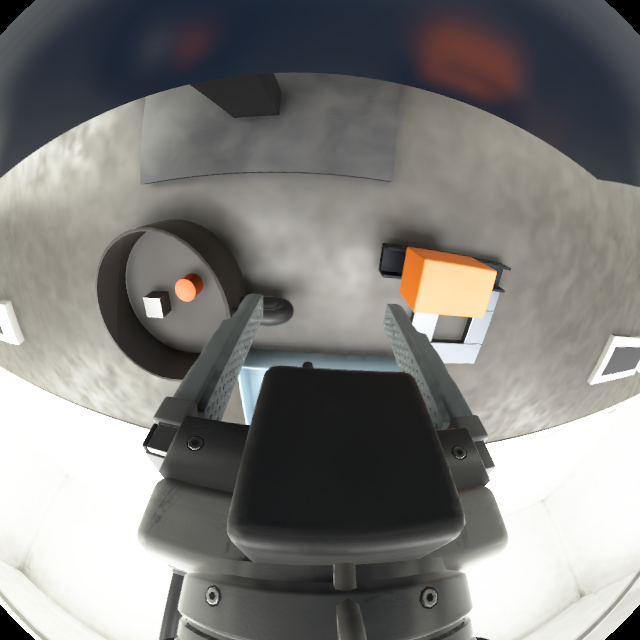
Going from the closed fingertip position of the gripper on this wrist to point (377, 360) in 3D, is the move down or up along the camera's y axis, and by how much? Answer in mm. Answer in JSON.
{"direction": "down", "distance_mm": 63}

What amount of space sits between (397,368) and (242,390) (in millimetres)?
214

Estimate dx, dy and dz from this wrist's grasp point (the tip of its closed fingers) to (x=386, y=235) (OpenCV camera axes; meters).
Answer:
(0.075, -0.092, 0.116)

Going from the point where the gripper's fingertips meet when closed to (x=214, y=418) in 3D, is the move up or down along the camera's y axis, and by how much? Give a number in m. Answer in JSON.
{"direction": "down", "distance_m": 0.043}

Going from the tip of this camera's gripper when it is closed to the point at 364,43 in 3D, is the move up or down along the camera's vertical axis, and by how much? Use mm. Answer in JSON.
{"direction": "up", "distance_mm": 71}

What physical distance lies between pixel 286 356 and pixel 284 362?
1.4 cm

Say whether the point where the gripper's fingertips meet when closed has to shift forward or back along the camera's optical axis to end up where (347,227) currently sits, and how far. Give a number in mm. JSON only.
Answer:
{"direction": "forward", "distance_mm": 112}

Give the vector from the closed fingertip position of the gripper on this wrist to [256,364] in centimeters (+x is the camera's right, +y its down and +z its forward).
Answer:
(-8.5, 6.4, 15.4)

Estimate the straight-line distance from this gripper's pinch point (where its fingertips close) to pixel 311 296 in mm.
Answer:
154

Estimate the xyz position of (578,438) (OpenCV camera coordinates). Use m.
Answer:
(3.972, 1.821, 2.216)

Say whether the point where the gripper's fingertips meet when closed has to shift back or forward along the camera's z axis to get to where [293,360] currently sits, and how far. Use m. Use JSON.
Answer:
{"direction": "forward", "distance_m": 0.168}

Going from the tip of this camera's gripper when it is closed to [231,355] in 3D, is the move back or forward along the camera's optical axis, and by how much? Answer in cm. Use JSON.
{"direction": "back", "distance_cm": 6.4}

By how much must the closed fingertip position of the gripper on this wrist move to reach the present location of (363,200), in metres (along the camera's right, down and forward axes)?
(0.046, -0.128, 0.097)

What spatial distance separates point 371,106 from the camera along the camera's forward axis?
0.664ft

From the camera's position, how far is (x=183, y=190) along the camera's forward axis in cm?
25.5

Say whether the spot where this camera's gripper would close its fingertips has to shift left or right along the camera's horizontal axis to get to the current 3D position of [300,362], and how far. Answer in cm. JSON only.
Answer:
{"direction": "left", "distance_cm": 2.8}

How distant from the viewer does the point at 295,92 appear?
0.641 ft

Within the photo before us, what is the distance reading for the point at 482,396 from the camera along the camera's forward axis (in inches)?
16.12

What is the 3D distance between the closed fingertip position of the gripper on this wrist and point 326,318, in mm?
166
